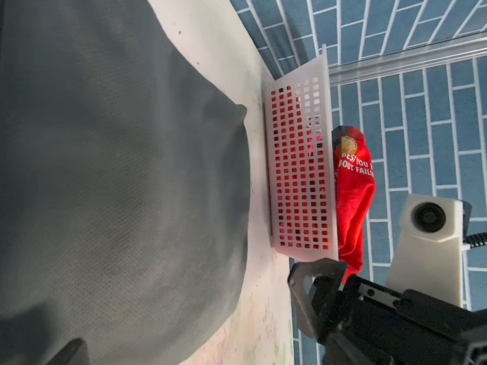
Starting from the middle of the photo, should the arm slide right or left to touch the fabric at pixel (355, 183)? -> Right.
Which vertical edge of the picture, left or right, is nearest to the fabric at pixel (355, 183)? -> Right.
